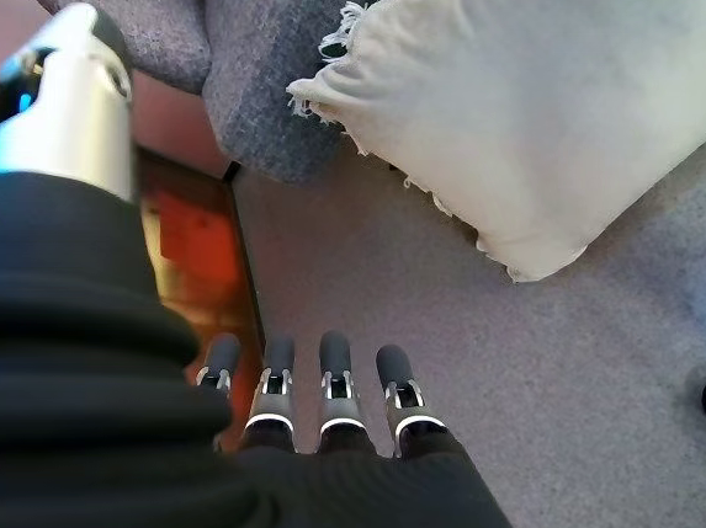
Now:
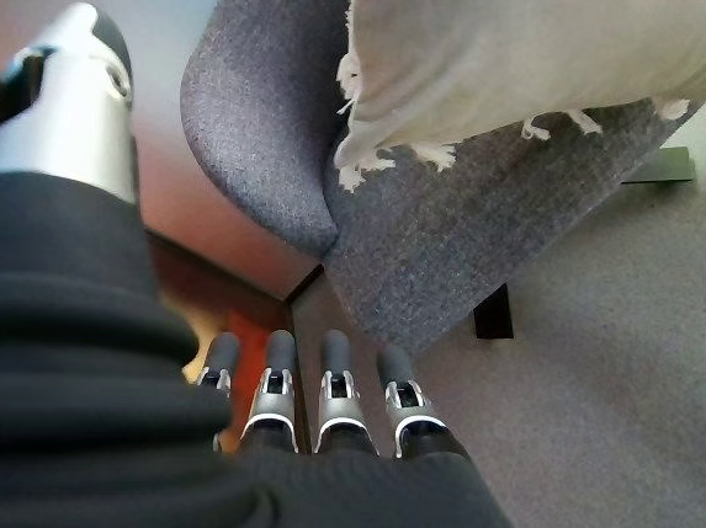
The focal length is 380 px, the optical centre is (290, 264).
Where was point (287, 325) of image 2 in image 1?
[230, 207]
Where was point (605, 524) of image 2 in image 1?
[490, 305]
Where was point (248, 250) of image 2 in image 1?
[165, 125]
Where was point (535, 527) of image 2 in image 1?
[433, 321]
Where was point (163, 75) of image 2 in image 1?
out of view
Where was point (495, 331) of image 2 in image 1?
hidden
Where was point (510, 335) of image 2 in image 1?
hidden
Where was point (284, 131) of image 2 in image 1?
out of view
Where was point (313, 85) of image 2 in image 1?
out of view
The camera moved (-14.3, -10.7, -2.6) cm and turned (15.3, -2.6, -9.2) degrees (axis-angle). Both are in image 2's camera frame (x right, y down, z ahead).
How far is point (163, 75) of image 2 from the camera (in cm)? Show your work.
In image 1: out of view, so can't triangulate
Depth by eye ≈ 109.3 cm
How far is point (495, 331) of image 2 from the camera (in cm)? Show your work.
In image 1: hidden, so can't triangulate
Depth by eye ≈ 78.9 cm
